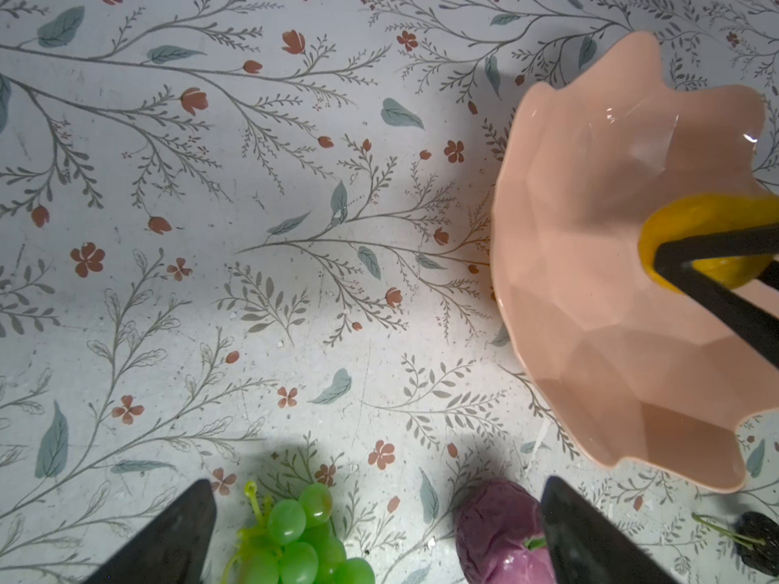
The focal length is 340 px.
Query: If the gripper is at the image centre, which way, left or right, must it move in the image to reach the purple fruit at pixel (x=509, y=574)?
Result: right
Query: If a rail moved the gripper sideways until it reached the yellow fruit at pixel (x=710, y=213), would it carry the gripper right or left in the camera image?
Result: right
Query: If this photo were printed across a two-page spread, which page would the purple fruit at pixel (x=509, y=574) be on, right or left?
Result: right
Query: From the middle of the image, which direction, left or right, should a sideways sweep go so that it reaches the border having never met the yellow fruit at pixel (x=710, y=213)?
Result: left
